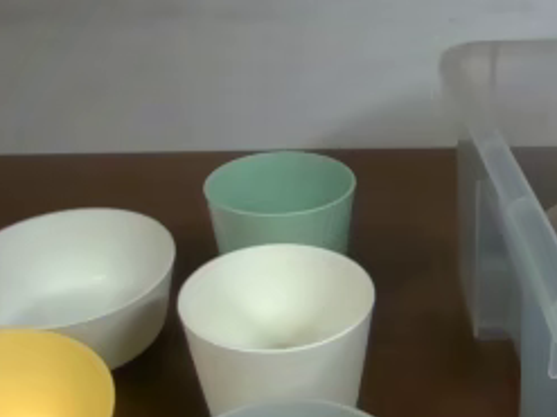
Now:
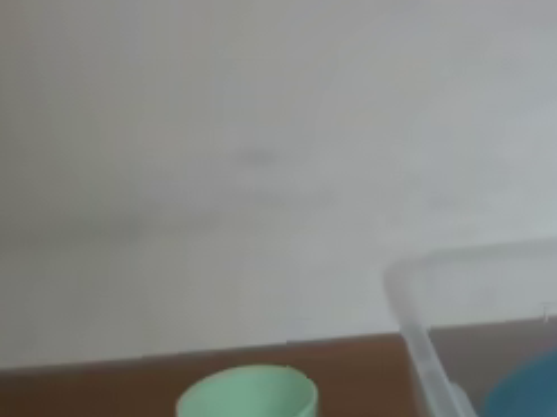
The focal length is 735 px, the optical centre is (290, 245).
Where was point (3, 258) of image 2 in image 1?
[23, 31]
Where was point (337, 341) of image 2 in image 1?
[372, 151]
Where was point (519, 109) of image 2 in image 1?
out of view
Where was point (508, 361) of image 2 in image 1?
out of view
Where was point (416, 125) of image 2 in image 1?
out of view
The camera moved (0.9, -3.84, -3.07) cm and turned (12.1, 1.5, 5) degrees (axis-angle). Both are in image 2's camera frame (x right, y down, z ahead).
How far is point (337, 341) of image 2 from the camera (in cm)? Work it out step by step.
In image 1: (372, 151)
Lens distortion: small
With the camera's turn undone = (372, 151) rotated by (-12.1, -1.5, -5) degrees = (350, 301)
Parallax in y = 301 - 341 = -40 px
Pixels from centre = 301 - 245 = 56 px
Depth = (focal length * move down - pixels from centre * move ahead) / parallax = (735 * (-3.84) - 56 * (-3.07)) / (-40) = (-2822.4 - (-171.92)) / (-40) = -2650.48 / (-40) = 66.3 cm
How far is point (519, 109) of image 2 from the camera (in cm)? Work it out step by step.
In image 1: out of view, so can't triangulate
Depth by eye ~ 60.5 cm
